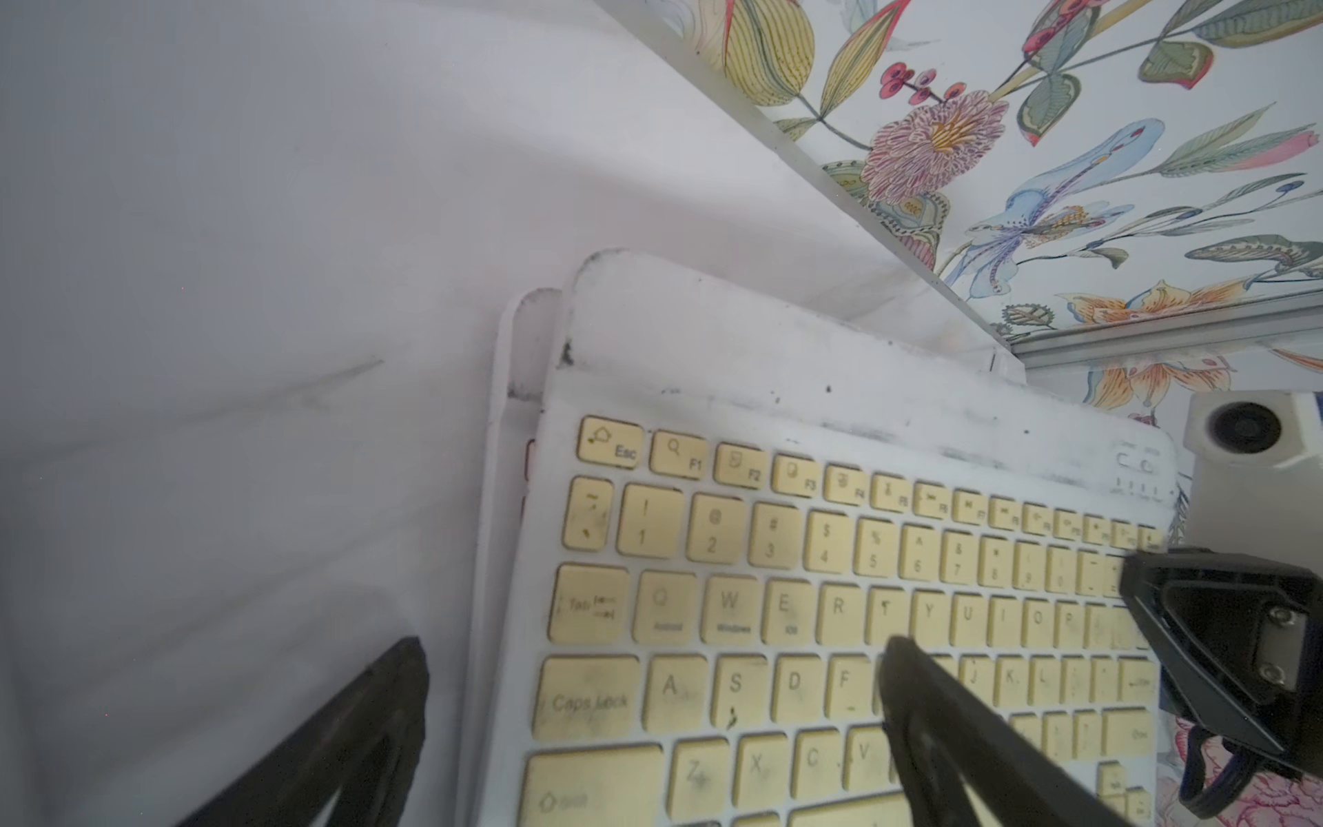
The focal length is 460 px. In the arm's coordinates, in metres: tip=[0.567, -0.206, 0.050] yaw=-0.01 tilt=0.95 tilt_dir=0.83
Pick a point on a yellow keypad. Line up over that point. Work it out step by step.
Yellow keypad: pixel (796, 475)
Spot straight below the gripper: (654, 664)
Gap right in the picture ≈ 0.035 m
Gap up in the picture ≈ 0.036 m
Picture right, in the arm's axes = (cos(yaw), sin(yaw)) = (cos(-0.01), sin(-0.01)) = (1.000, -0.010)
Picture up, in the arm's axes = (-sin(yaw), cos(yaw)) = (0.010, 1.000)
Move = gap right × picture right + gap up × picture up = 0.035 × (1.000, -0.010) + 0.036 × (0.010, 1.000) = (0.035, 0.036) m
Target = tip + move = (0.567, -0.206) + (0.035, 0.036) = (0.602, -0.170) m
Length of the move = √(0.035² + 0.036²) = 0.050 m
Already lined up (within 0.02 m)? 0.050 ≥ 0.02, so no
